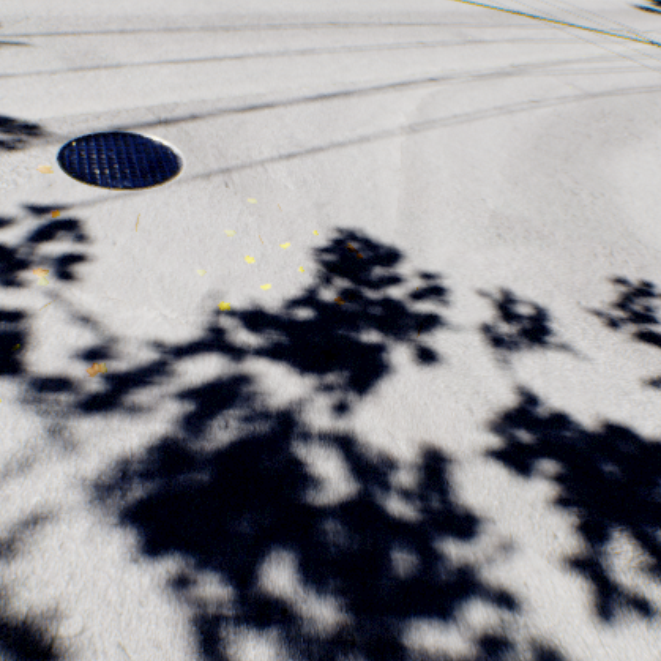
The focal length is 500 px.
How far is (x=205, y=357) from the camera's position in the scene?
3.39 m

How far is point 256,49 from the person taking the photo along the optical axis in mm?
7748

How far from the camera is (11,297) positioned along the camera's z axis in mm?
3396

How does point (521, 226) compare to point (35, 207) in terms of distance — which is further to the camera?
point (521, 226)

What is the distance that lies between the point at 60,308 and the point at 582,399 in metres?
3.82

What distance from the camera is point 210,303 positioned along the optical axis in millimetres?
3740

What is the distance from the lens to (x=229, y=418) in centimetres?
310

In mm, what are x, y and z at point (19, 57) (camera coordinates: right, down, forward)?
(-3766, -3307, 5956)

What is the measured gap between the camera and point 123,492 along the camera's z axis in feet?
8.71

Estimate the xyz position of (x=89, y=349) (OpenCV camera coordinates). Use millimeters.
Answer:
(-1564, 121, 3234)

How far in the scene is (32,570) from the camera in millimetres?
2327

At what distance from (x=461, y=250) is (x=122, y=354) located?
325 cm

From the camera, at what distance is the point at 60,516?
8.23ft

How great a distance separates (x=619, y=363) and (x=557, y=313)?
639mm

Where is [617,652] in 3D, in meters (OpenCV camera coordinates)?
(1.46, 1.63, 2.64)

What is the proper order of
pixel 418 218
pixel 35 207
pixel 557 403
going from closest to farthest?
pixel 557 403 → pixel 35 207 → pixel 418 218

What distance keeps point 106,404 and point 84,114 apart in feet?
12.6

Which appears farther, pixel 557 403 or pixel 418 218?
pixel 418 218

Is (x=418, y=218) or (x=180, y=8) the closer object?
(x=418, y=218)

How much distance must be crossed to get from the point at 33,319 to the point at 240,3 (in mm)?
8563

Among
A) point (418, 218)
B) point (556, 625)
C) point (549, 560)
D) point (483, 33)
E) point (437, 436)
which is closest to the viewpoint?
point (556, 625)

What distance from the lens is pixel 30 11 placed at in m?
7.06

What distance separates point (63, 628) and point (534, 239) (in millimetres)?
5103
